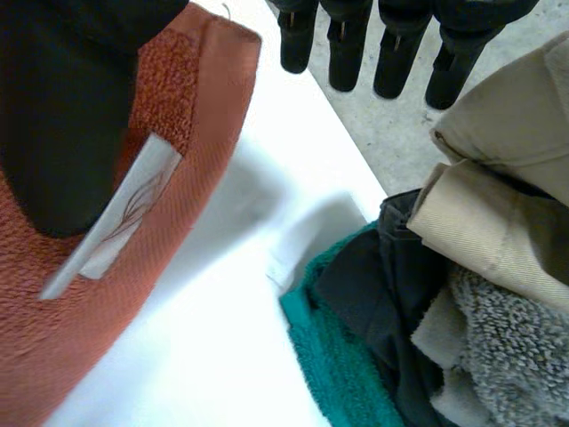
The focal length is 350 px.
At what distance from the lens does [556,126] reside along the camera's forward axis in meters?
0.112

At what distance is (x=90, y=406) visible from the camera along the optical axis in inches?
4.21

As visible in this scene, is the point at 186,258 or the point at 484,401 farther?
the point at 186,258

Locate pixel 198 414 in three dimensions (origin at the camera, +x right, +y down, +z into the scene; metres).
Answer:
(-0.032, 0.078, 0.133)

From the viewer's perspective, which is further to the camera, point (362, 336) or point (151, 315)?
point (362, 336)

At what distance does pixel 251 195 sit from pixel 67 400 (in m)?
0.151

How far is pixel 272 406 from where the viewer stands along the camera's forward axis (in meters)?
0.163

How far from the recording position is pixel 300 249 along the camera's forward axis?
24.9 centimetres

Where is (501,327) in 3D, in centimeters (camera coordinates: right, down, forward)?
(7.8, 4.2, 12.3)

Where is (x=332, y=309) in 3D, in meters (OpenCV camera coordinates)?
(0.027, 0.051, 0.181)

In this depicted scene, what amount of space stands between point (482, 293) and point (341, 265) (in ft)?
0.232

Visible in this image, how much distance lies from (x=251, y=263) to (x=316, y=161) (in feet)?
0.624

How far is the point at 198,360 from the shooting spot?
5.66 inches

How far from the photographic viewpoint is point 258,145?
0.273 meters

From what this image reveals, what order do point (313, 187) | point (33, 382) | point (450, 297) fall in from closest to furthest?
point (33, 382)
point (450, 297)
point (313, 187)

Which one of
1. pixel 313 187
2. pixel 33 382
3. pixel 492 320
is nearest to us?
pixel 33 382

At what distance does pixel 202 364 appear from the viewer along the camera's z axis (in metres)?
0.145

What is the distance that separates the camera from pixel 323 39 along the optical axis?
517mm

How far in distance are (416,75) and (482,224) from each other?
1.393 ft

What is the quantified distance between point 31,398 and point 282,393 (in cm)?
11.0

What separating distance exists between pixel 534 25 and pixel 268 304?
0.483m

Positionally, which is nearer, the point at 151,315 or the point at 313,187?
the point at 151,315

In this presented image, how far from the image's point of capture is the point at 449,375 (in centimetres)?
14.7
